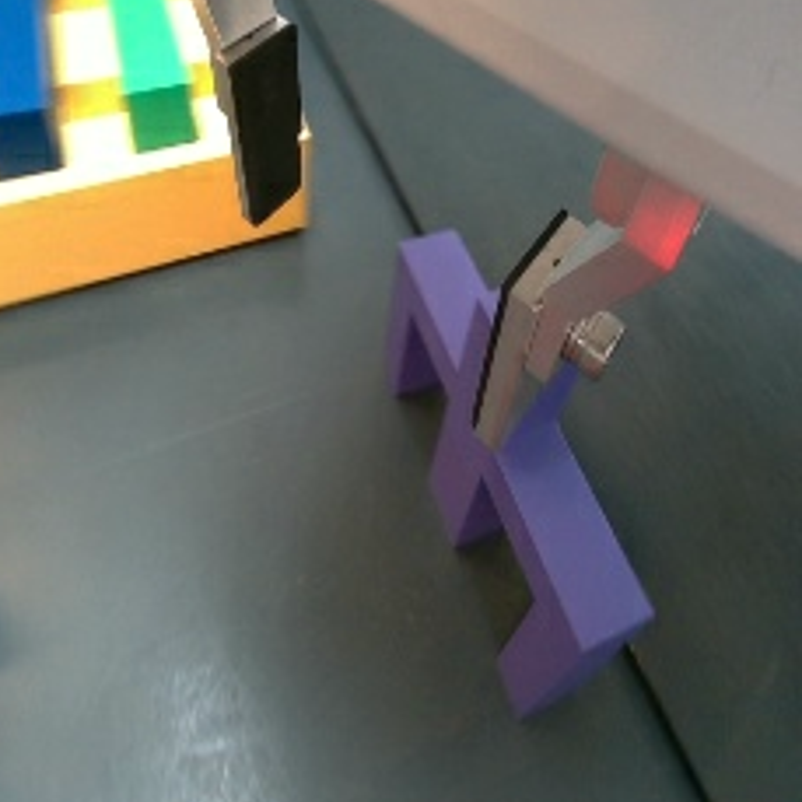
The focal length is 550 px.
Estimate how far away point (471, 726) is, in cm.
22.8
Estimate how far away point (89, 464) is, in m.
0.271
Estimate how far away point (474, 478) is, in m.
0.231
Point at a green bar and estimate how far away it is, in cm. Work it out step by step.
Position in the image: (155, 82)
Opposite edges: (121, 55), (176, 46)
Size in the image = √((176 - 121)² + (55 - 46)²) = 56 px
Real size ≈ 3.0 cm
Depth = focal length · real size / size in the image = 550 · 3.0 / 56 = 29.5 cm
